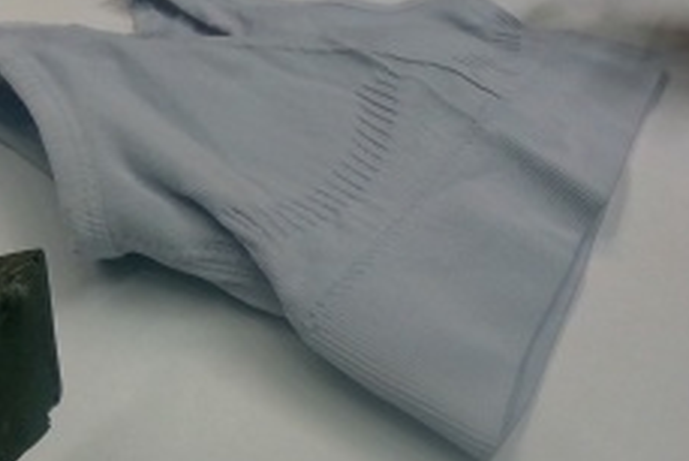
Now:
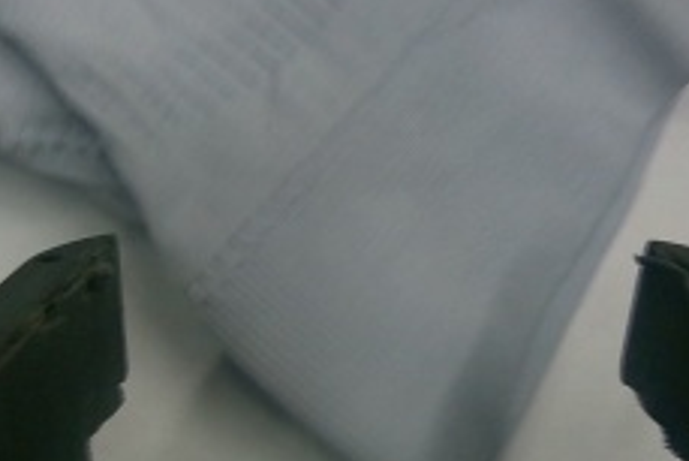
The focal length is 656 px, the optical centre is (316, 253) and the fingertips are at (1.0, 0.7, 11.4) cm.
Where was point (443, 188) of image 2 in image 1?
[450, 270]
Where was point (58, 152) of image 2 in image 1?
[214, 262]
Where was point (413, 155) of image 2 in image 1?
[428, 253]
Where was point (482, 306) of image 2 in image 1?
[487, 334]
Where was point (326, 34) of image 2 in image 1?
[365, 194]
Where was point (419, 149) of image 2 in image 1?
[431, 250]
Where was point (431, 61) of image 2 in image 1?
[431, 206]
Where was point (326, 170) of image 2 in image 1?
[377, 258]
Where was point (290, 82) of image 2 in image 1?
[348, 218]
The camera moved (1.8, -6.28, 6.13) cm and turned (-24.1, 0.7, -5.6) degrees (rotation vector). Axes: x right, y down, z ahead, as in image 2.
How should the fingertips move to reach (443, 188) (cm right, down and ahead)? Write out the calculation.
In image 1: (450, 270)
Lens distortion: small
With the camera's turn undone = (450, 270) rotated by (24.1, -0.7, 5.6) degrees = (464, -5)
Shift in y = -5 - 188 = -193 px
Pixels from centre = -5 - 253 = -258 px
Depth = (focal length · move down - pixels from centre · move ahead) / shift = (656 · (-6.28) - (-258) · 6.13) / (-193) = (-4119.68 - (-1581.54)) / (-193) = -2538.14 / (-193) = 13.2 cm
Right of the camera = (x - centre x) · depth / focal length = (443 - 316) · 13.2 / 656 = 2.6 cm
Down from the camera = (y - centre y) · depth / focal length = (188 - 253) · 13.2 / 656 = -1.3 cm
Offset = (right, down, depth) - fingertips = (2.6, -1.3, 13.2) - (1.0, 0.7, 11.4) = (1.6, -2.0, 1.8) cm
Would closing now pinch that exact spot? no
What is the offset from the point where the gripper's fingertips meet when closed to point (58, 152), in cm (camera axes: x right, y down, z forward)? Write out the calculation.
In image 1: (214, 262)
Lens distortion: small
With the camera's turn undone = (214, 262) rotated by (24.1, -0.7, 5.6) degrees = (210, -42)
Shift in y = -42 - 152 = -194 px
Pixels from centre = -42 - 253 = -295 px
Depth = (focal length · move down - pixels from centre · move ahead) / shift = (656 · (-6.28) - (-295) · 6.13) / (-194) = (-4119.68 - (-1808.35)) / (-194) = -2311.33 / (-194) = 11.9 cm
Right of the camera = (x - centre x) · depth / focal length = (58 - 316) · 11.9 / 656 = -4.7 cm
Down from the camera = (y - centre y) · depth / focal length = (152 - 253) · 11.9 / 656 = -1.8 cm
Offset = (right, down, depth) - fingertips = (-4.7, -1.8, 11.9) - (1.0, 0.7, 11.4) = (-5.7, -2.5, 0.5) cm
Would closing now pinch that exact spot? no
